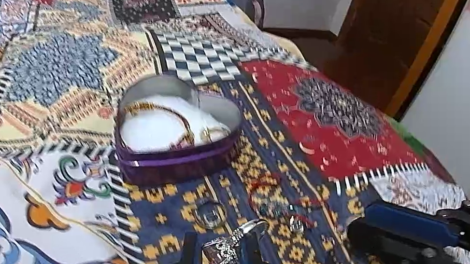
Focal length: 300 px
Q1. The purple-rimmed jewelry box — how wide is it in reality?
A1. Around 9.6 cm across.

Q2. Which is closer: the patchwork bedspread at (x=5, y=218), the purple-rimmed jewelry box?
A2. That's the patchwork bedspread.

